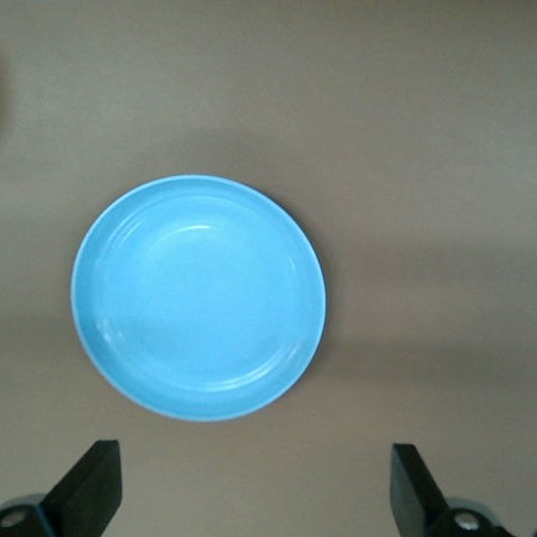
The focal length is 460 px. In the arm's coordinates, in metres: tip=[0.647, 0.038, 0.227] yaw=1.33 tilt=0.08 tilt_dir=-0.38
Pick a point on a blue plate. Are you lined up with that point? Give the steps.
Blue plate: at (198, 284)
Going straight down, the gripper lands at: (277, 307)
Error right in the picture ≈ -0.064 m
Error up in the picture ≈ 0.020 m
Picture right, in the arm's axes = (cos(yaw), sin(yaw)) = (cos(1.33), sin(1.33)) = (0.238, 0.971)
Picture up, in the arm's axes = (-sin(yaw), cos(yaw)) = (-0.971, 0.238)
Move = error right × picture right + error up × picture up = -0.064 × (0.238, 0.971) + 0.020 × (-0.971, 0.238) = (-0.035, -0.057) m
Target = tip + move = (0.647, 0.038) + (-0.035, -0.057) = (0.612, -0.019) m
Length of the move = √((-0.035)² + (-0.057)²) = 0.067 m
Lined up (within 0.02 m)? 0.067 ≥ 0.02, so no
